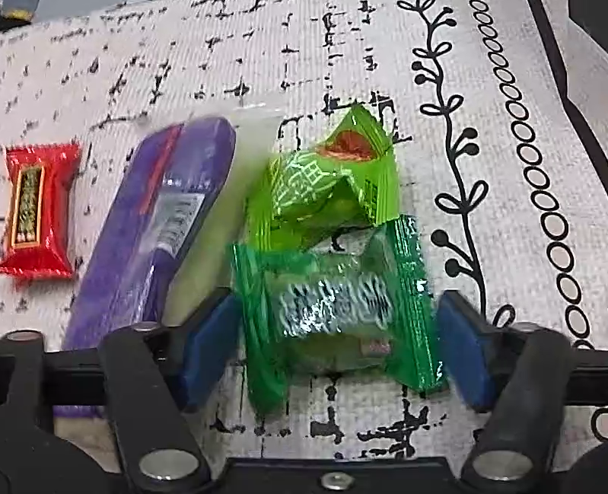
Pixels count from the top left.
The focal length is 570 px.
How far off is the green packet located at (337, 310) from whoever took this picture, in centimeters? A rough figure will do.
~15 cm

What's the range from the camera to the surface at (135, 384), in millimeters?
~78 mm

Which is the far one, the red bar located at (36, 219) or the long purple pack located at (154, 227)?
The red bar

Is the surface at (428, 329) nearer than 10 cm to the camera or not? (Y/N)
N

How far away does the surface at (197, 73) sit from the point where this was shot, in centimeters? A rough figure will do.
~26 cm

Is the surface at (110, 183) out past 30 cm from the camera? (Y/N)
N

